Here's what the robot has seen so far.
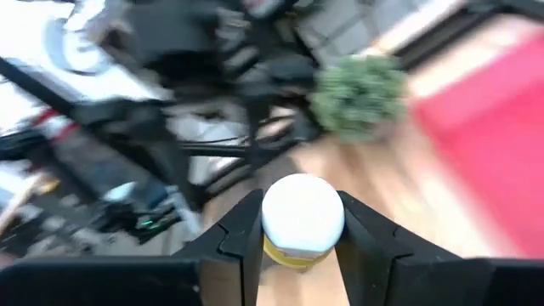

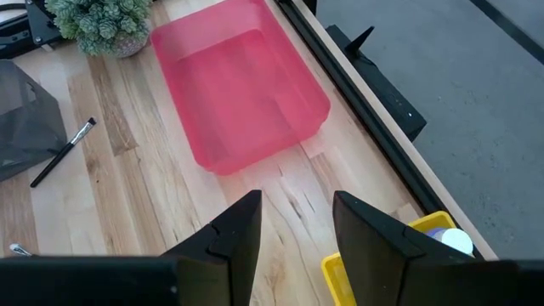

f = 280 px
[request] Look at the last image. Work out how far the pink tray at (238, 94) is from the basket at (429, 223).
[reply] Approximately 324 mm
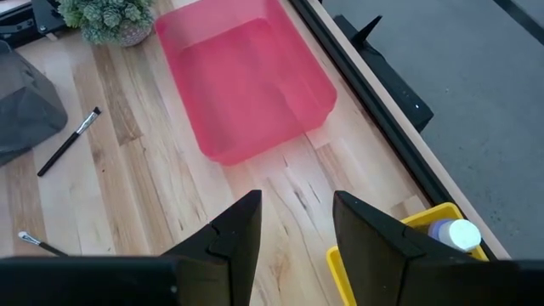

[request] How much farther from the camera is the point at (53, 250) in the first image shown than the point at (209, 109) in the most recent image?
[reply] 2553 mm
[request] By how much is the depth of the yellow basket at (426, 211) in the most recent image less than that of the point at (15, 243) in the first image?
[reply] 2459 mm
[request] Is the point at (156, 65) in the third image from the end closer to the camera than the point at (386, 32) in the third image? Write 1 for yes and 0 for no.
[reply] 1
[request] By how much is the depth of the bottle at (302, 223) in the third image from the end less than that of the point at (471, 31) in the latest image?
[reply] 1361 mm
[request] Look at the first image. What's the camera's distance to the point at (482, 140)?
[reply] Approximately 372 mm
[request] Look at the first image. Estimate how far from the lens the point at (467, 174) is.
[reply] Approximately 359 mm
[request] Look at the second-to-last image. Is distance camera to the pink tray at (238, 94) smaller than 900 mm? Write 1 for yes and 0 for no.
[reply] 1
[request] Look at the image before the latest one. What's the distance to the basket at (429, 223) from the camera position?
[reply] Approximately 306 mm
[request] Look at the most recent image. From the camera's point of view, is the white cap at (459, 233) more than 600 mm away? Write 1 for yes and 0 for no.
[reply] 0
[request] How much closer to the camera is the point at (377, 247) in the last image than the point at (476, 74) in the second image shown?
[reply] 1338 mm
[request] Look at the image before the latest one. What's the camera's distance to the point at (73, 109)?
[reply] Approximately 464 mm
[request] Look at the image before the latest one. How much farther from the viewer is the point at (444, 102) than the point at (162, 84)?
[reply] Approximately 889 mm
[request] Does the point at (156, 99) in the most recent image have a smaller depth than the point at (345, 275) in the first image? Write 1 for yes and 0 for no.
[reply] 0
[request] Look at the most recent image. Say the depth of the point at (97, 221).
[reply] Approximately 390 mm
